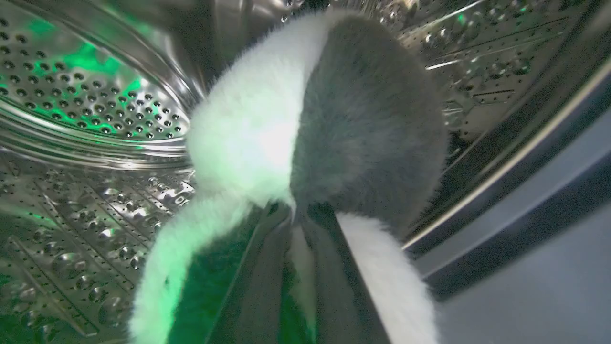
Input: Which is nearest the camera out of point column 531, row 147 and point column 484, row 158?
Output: Point column 531, row 147
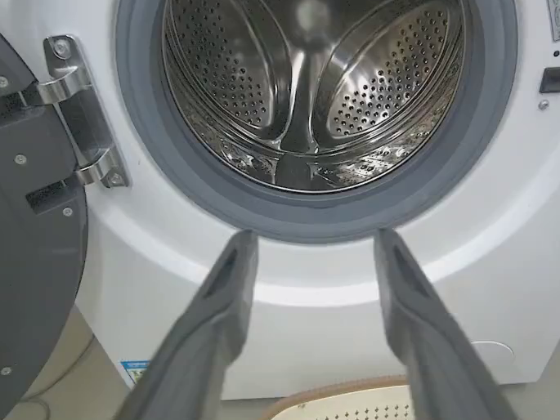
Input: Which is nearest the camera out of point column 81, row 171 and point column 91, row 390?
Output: Point column 81, row 171
